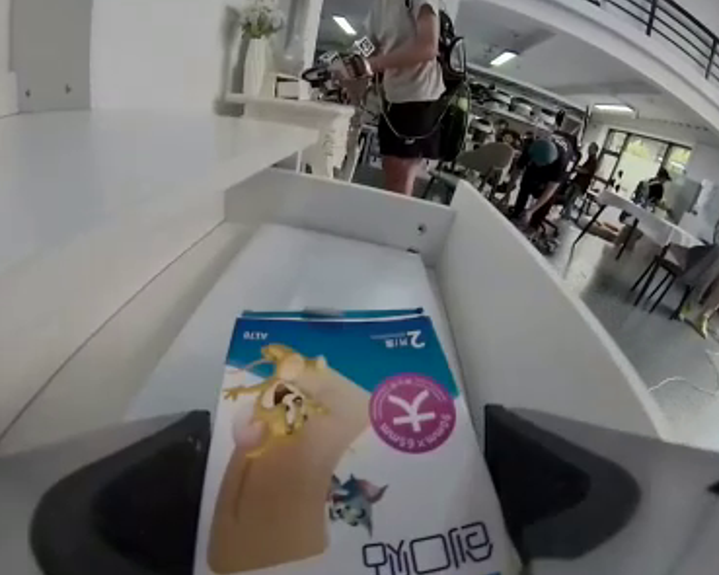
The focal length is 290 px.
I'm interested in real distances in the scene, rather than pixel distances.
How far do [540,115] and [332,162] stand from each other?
3.647m

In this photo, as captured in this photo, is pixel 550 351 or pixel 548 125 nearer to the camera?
pixel 550 351

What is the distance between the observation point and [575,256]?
2694mm

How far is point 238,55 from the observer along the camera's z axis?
91.5cm

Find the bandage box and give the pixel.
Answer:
[343, 527]

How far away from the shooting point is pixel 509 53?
12.206ft

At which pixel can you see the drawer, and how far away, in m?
(359,242), 0.353 m

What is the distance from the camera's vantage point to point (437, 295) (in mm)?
314

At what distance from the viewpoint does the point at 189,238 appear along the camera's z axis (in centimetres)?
29.1

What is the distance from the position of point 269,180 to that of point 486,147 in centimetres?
224.3

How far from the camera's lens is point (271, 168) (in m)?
0.330

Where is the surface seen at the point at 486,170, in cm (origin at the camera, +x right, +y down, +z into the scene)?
(91.0, -82.5, 192.8)

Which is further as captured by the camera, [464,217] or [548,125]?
[548,125]

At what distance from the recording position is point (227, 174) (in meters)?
0.153

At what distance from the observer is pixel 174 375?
15.5 cm

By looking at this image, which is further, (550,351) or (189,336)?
(189,336)

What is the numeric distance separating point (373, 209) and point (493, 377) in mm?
232

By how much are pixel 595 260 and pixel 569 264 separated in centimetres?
71.0

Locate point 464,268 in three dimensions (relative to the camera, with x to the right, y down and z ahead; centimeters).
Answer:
(10.1, -1.8, 27.6)
